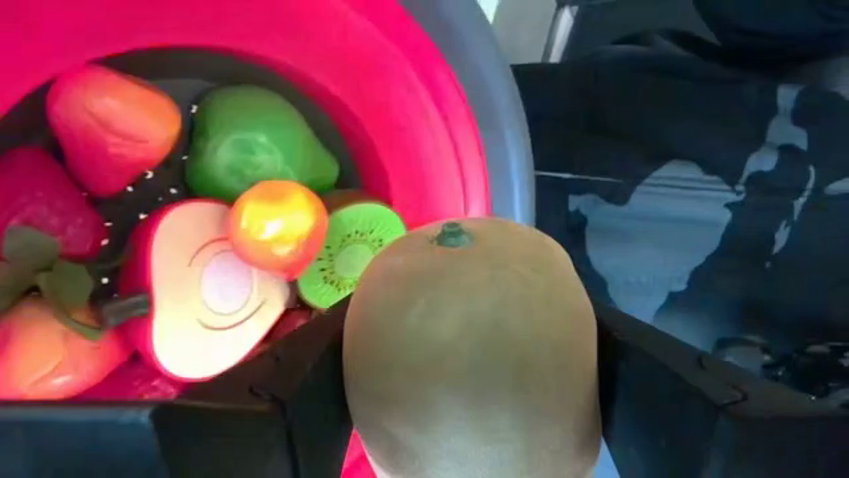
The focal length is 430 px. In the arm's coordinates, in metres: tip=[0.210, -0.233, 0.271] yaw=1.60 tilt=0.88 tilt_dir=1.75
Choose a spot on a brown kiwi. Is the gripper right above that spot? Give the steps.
Brown kiwi: at (471, 352)
Going straight down, the gripper lands at: (313, 270)
Gap right in the picture ≈ -0.028 m (measured parallel to the ground, though from here the point appears right of the landing spot)
Gap up in the picture ≈ 0.009 m (measured parallel to the ground, though from here the point appears below the landing spot)
Picture right, in the arm's axes = (cos(yaw), sin(yaw)) = (cos(1.60), sin(1.60)) = (-0.029, 1.000)
Picture up, in the arm's axes = (-sin(yaw), cos(yaw)) = (-1.000, -0.029)
Move = gap right * picture right + gap up * picture up = -0.028 * (-0.029, 1.000) + 0.009 * (-1.000, -0.029) = (-0.008, -0.028) m
Target = tip + move = (0.210, -0.233) + (-0.008, -0.028) = (0.202, -0.261) m
Distance to move = sqrt((-0.008)^2 + (-0.028)^2) = 0.029 m
Lined up (within 0.02 m)? 0.029 >= 0.02, so no
